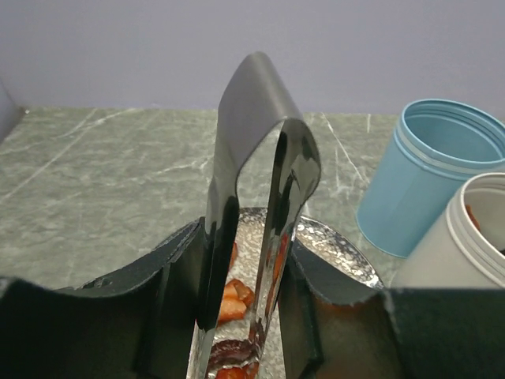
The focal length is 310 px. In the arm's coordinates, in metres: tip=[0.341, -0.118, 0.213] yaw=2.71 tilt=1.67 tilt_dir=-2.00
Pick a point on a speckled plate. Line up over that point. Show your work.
Speckled plate: pixel (327, 242)
Spot straight below the gripper: (231, 349)
Offset right in the image ~ 0.106 m
Offset up in the image ~ 0.125 m
Image right, in the arm's axes = (cos(yaw), sin(yaw)) = (cos(2.71), sin(2.71)) = (-0.908, 0.418)
Image up, in the arm's axes = (-sin(yaw), cos(yaw)) = (-0.418, -0.908)
Move = offset right * image right + offset up * image up = 0.106 * (-0.908, 0.418) + 0.125 * (-0.418, -0.908) = (-0.148, -0.069) m
Target = tip + move = (0.341, -0.118) + (-0.148, -0.069) = (0.193, -0.187) m
Length of the move = sqrt((-0.148)**2 + (-0.069)**2) = 0.163 m
Lined up to begin with (within 0.02 m)? 0.163 >= 0.02, so no
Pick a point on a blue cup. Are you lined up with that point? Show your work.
Blue cup: pixel (446, 142)
Spot straight below the gripper: (231, 349)
Offset right in the image ~ 0.236 m
Offset up in the image ~ 0.203 m
Image right, in the arm's axes = (cos(yaw), sin(yaw)) = (cos(2.71), sin(2.71)) = (-0.908, 0.418)
Image up, in the arm's axes = (-sin(yaw), cos(yaw)) = (-0.418, -0.908)
Move = offset right * image right + offset up * image up = 0.236 * (-0.908, 0.418) + 0.203 * (-0.418, -0.908) = (-0.299, -0.086) m
Target = tip + move = (0.341, -0.118) + (-0.299, -0.086) = (0.042, -0.204) m
Length of the move = sqrt((-0.299)**2 + (-0.086)**2) = 0.311 m
Lined up (within 0.02 m)? 0.311 >= 0.02, so no
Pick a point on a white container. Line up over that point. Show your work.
White container: pixel (456, 256)
Spot straight below the gripper: (231, 349)
Offset right in the image ~ 0.166 m
Offset up in the image ~ 0.039 m
Image right, in the arm's axes = (cos(yaw), sin(yaw)) = (cos(2.71), sin(2.71)) = (-0.908, 0.418)
Image up, in the arm's axes = (-sin(yaw), cos(yaw)) = (-0.418, -0.908)
Move = offset right * image right + offset up * image up = 0.166 * (-0.908, 0.418) + 0.039 * (-0.418, -0.908) = (-0.167, 0.034) m
Target = tip + move = (0.341, -0.118) + (-0.167, 0.034) = (0.174, -0.084) m
Length of the move = sqrt((-0.167)**2 + 0.034**2) = 0.170 m
Lined up to begin with (within 0.02 m)? 0.170 >= 0.02, so no
